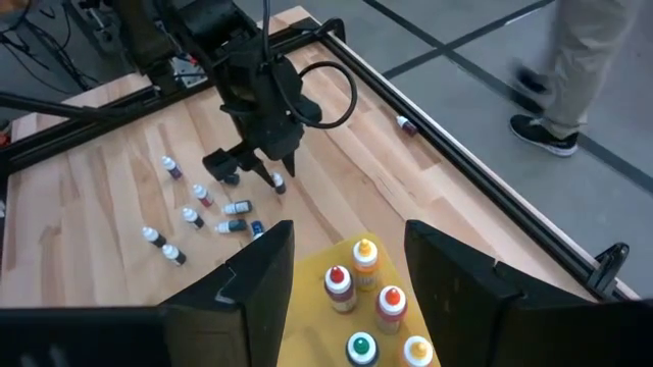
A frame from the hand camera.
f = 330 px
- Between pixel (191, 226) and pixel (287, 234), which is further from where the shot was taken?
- pixel (191, 226)
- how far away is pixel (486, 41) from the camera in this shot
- approx. 2100 mm
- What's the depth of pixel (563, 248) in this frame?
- approx. 438 mm
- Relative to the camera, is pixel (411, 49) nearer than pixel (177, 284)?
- no
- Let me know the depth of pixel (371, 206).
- approx. 523 mm
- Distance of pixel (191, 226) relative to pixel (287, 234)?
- approx. 497 mm
